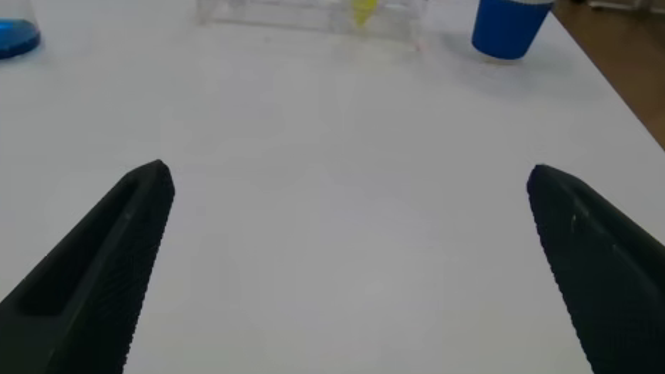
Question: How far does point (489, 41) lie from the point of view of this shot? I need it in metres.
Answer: 0.487 m

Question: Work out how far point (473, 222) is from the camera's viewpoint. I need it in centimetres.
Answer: 31.8 cm

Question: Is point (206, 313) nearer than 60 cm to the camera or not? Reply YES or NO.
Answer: YES

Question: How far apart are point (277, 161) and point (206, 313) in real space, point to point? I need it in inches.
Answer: 5.3 in

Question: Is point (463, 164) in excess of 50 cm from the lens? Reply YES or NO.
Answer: NO

